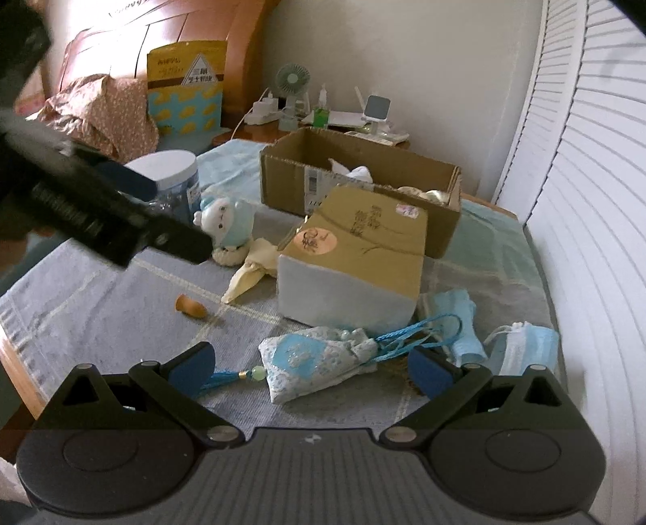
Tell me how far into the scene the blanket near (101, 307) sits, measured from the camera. 22.0 cm, roughly.
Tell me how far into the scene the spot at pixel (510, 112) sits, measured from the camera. 67.8 cm, roughly.
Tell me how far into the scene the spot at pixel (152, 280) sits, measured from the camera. 25.2 cm, roughly.
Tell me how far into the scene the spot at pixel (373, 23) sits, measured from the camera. 69.7 cm, roughly.
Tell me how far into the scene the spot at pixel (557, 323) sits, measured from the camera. 25.8 cm, roughly.
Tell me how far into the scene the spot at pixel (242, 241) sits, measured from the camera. 26.5 cm, roughly.
